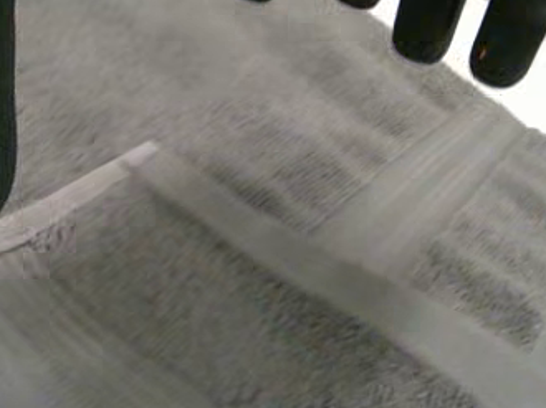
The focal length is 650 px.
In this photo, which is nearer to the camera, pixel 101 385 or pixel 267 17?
pixel 101 385

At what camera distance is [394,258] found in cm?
24.8

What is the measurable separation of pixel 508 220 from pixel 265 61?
0.134 m

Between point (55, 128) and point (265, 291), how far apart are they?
9.3 cm

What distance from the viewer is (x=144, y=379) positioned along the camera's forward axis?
0.172 metres

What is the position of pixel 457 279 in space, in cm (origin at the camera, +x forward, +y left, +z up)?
(25.1, -7.0, -2.9)

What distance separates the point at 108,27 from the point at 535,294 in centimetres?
21.0

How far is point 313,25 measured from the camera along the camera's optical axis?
356 mm

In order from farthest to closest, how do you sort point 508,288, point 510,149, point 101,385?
point 510,149 → point 508,288 → point 101,385

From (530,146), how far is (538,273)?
0.111 metres

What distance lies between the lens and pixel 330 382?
0.192 metres

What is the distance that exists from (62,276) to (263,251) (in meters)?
0.066

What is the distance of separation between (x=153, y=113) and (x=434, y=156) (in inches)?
5.42

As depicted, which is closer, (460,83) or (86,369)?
(86,369)

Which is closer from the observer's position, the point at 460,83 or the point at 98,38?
the point at 98,38

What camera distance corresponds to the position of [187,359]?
7.12 inches

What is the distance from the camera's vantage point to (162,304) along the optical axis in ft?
0.623

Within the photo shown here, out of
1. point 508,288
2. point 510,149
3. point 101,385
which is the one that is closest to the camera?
point 101,385

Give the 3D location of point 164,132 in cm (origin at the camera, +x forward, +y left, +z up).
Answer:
(24.3, 4.1, 2.7)

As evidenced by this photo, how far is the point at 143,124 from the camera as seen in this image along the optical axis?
0.794ft

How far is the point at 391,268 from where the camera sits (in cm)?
24.2

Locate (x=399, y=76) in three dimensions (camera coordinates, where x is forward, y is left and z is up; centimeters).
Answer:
(35.6, -6.9, 7.0)

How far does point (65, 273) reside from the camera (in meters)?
0.185
